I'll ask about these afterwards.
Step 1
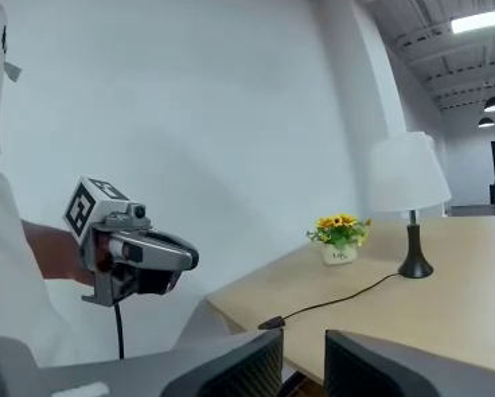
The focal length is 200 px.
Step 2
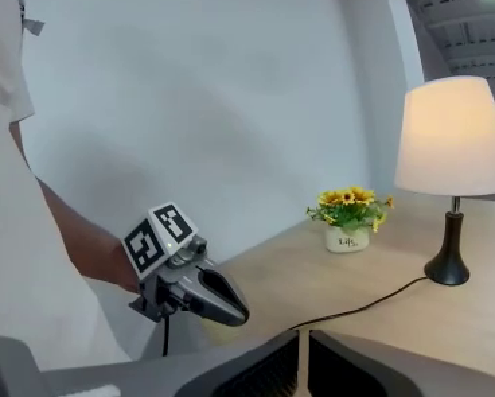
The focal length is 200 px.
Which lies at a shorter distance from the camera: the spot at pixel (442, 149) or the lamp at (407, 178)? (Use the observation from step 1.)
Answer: Going with the lamp at (407, 178).
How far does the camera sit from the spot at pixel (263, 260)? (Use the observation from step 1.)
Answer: Around 85.8 cm.
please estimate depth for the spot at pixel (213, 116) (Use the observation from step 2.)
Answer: About 66.0 cm from the camera.
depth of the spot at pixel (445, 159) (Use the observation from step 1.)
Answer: Approximately 394.0 cm.
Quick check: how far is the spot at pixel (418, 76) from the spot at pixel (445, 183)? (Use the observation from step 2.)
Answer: About 146.4 cm.
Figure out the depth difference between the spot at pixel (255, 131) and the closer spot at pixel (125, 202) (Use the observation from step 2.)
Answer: My estimate is 18.7 cm.
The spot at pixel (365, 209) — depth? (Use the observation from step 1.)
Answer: Estimated at 129.7 cm.
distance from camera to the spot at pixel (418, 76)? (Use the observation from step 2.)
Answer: 100.6 cm from the camera.
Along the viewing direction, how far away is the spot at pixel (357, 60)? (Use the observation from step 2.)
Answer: Looks like 104.4 cm.
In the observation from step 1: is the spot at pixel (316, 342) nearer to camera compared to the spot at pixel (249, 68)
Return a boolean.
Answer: True
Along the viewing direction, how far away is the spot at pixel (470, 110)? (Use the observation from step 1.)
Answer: I'd estimate 329.2 cm.
